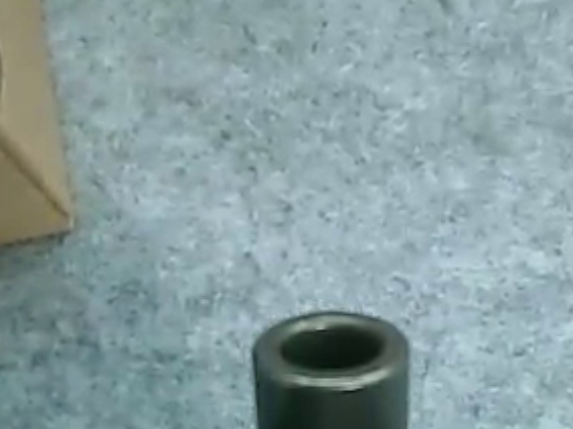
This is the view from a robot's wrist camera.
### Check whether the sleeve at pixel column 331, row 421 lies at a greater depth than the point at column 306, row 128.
no

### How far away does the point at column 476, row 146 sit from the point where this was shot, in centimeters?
approx. 21.0 centimeters

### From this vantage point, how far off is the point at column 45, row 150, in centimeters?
approx. 19.6 centimeters

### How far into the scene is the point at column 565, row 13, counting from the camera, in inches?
approx. 8.6 inches

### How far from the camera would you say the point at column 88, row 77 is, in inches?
approx. 8.8 inches

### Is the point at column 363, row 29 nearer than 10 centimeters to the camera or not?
no

